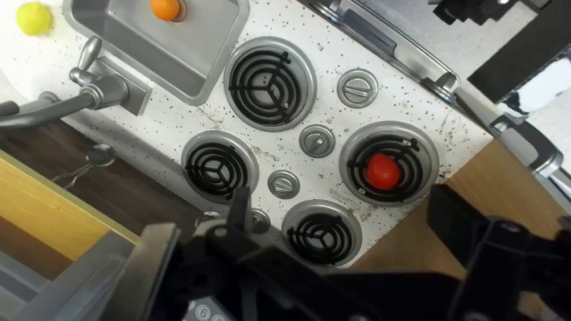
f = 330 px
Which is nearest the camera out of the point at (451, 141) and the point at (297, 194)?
The point at (451, 141) is closer to the camera.
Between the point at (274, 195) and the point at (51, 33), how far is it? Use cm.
About 44.7 cm, straight-line.
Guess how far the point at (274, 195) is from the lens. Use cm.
Somewhere near 55.2 cm.
